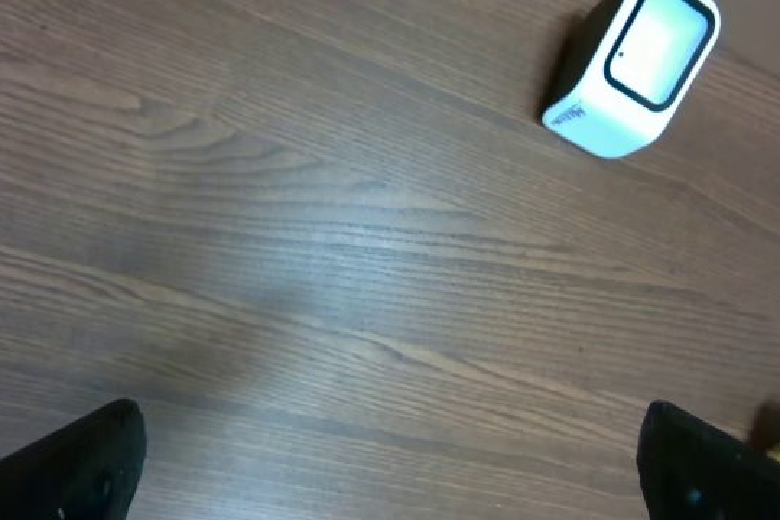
The photo places the small white barcode scanner located at (642,42) at a depth of 14.3 inches.
The small white barcode scanner located at (642,42) lies to the gripper's right.
Aligning the fingers with the small white barcode scanner located at (642,42), as seen in the wrist camera, takes a vertical move of 2.6 inches up.
